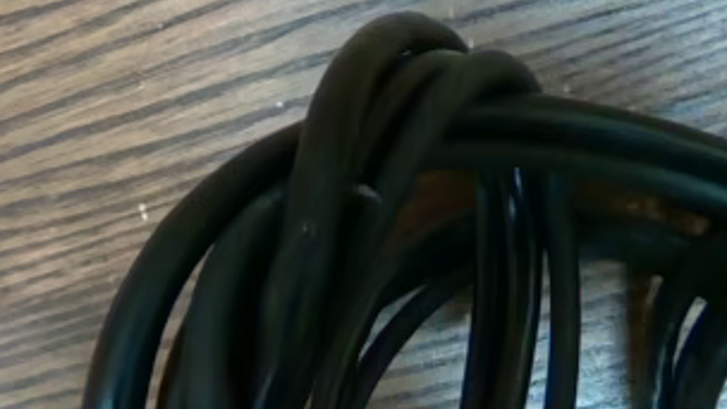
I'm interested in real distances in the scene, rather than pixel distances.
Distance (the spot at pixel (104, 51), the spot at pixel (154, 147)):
1.8 cm
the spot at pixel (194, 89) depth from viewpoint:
12.8 cm
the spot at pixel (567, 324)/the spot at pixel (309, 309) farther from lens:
the spot at pixel (567, 324)
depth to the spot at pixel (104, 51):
12.9 cm
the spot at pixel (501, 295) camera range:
10.9 cm
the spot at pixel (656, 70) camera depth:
11.3 cm
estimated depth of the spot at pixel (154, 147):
13.1 cm
